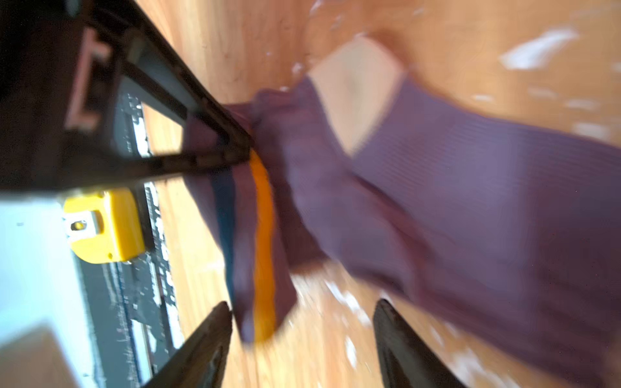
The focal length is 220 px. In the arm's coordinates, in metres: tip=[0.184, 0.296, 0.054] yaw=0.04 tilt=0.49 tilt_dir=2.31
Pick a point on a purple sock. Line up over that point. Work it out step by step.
Purple sock: pixel (437, 188)
Going straight down, the gripper lands at: (321, 270)
Gap right in the picture ≈ 0.057 m
Gap up in the picture ≈ 0.049 m
Picture right, in the arm's axes = (cos(yaw), sin(yaw)) = (cos(0.04), sin(0.04)) = (0.999, 0.040)
Picture up, in the arm's axes = (-sin(yaw), cos(yaw)) = (-0.040, 0.999)
Move = gap right * picture right + gap up * picture up = 0.057 * (0.999, 0.040) + 0.049 * (-0.040, 0.999) = (0.055, 0.051) m
New position = tip + move = (0.184, 0.296) + (0.055, 0.051) = (0.239, 0.347) m
Length of the move = sqrt(0.055^2 + 0.051^2) = 0.075 m
Lined up before moving (within 0.02 m)? 0.075 >= 0.02, so no
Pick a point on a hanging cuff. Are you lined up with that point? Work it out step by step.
Hanging cuff: pixel (259, 235)
Going straight down, the gripper lands at: (321, 270)
Gap right in the picture ≈ -0.019 m
Gap up in the picture ≈ 0.031 m
Picture right, in the arm's axes = (cos(yaw), sin(yaw)) = (cos(0.04), sin(0.04)) = (0.999, 0.040)
Picture up, in the arm's axes = (-sin(yaw), cos(yaw)) = (-0.040, 0.999)
Move = gap right * picture right + gap up * picture up = -0.019 * (0.999, 0.040) + 0.031 * (-0.040, 0.999) = (-0.020, 0.030) m
New position = tip + move = (0.184, 0.296) + (-0.020, 0.030) = (0.164, 0.326) m
Length of the move = sqrt((-0.020)^2 + 0.030^2) = 0.036 m
Lined up (within 0.02 m)? 0.036 >= 0.02, so no
